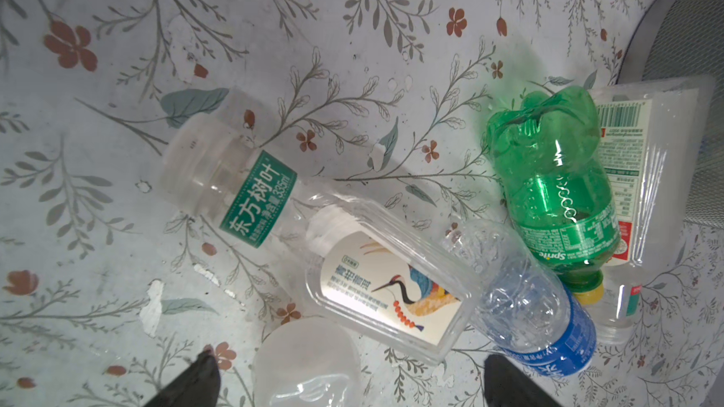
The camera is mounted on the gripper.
[request] Is the barcode at (619, 115) to your left, gripper-wise? Yes or no?
[reply] no
[request] How much up-down offset separates the barcode at (619, 115) from the TCP's approach line in the tool frame (inches)? No need to be exact. Positive means down.
[reply] -2
[request] The green bottle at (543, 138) closer than 10 inches to the fingertips? Yes or no?
[reply] yes
[request] How far is the barcode at (619, 115) in front of your fingers, counting only the gripper's forward direction (inches)? No need to be exact.
[reply] 5
[request] What's the approach-axis offset to the red label at (625, 224) from the fingertips (inches)? No need to be exact.
[reply] 5
[request] Lateral offset direction of the red label at (625, 224) relative to the TCP: left or right?
[reply] right
